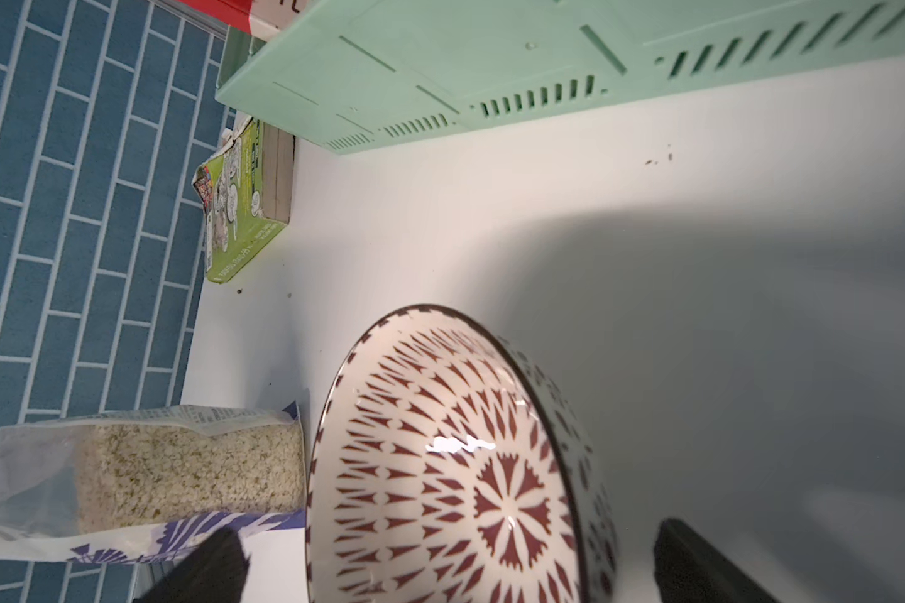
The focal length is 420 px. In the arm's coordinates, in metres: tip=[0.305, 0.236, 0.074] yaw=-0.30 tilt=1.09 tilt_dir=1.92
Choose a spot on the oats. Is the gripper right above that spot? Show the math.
Oats: at (188, 475)
Spot straight below the gripper: (565, 519)
Error right in the image ≈ -0.213 m
Error up in the image ≈ 0.003 m
Image right, in the arm's axes = (cos(yaw), sin(yaw)) = (cos(-0.30), sin(-0.30)) = (0.955, -0.296)
Image up, in the arm's axes = (-sin(yaw), cos(yaw)) = (0.296, 0.955)
Move = error right * image right + error up * image up = -0.213 * (0.955, -0.296) + 0.003 * (0.296, 0.955) = (-0.203, 0.066) m
New position = tip + move = (0.305, 0.236) + (-0.203, 0.066) = (0.102, 0.302) m
Distance to move = sqrt((-0.203)^2 + 0.066^2) = 0.213 m
Lined up (within 0.02 m)? 0.213 >= 0.02, so no
